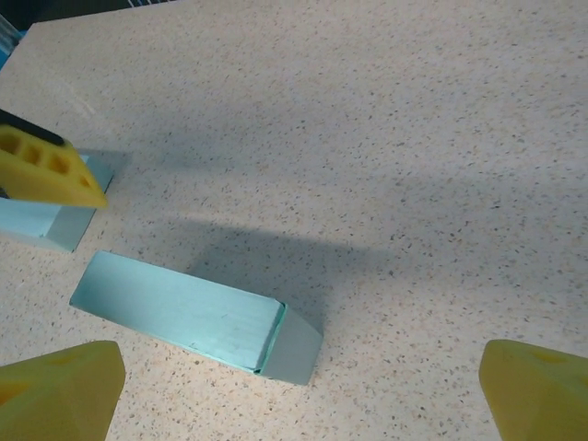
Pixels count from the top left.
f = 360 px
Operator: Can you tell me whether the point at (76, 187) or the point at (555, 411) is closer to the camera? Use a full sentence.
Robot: Comparing the point at (76, 187) with the point at (555, 411), the nearer to the camera is the point at (555, 411).
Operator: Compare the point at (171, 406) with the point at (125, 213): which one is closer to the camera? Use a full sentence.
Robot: Measured from the camera, the closer of the point at (171, 406) and the point at (125, 213) is the point at (171, 406).
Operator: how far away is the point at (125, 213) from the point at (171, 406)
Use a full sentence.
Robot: A string stretched from the point at (171, 406) to the point at (125, 213) would measure 8.5 inches.
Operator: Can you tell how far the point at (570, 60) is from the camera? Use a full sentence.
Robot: From the lens, the point at (570, 60) is about 13.1 inches away.
